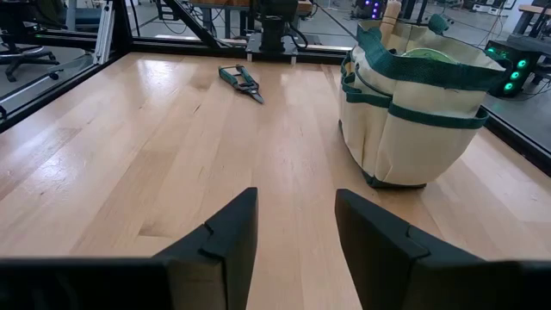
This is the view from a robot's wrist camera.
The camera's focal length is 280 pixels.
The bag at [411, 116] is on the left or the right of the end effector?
right
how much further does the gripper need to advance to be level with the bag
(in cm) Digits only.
14.7
